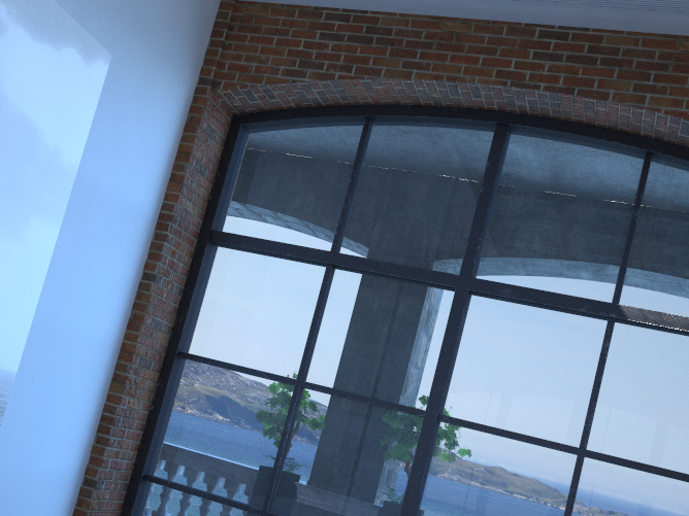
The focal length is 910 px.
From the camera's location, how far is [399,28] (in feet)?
18.7

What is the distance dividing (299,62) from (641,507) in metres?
3.30

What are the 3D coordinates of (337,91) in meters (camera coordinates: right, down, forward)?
(-0.05, -1.05, 5.87)

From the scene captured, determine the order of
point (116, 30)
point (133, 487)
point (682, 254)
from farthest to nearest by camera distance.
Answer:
point (133, 487) > point (682, 254) > point (116, 30)

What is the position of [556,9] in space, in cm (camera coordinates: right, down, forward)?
(116, -136, 526)

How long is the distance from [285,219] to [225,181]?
497mm

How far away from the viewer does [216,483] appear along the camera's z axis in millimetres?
5691

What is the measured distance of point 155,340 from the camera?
577 cm

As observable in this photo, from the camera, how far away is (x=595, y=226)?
5.51 meters

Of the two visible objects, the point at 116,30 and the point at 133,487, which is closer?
the point at 116,30

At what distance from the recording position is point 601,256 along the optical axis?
215 inches

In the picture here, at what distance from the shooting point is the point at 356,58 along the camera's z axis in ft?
18.7

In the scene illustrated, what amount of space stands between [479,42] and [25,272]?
2907 mm

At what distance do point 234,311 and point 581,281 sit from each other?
217cm

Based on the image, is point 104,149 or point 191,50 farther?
point 191,50

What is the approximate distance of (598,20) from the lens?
207 inches

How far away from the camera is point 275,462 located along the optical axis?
18.3ft

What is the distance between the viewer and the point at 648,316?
523cm

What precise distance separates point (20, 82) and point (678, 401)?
3.84 meters

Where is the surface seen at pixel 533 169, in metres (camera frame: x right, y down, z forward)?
(1.14, -0.53, 5.70)

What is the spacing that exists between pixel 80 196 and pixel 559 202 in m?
2.80

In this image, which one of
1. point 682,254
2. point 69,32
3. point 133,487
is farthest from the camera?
point 133,487
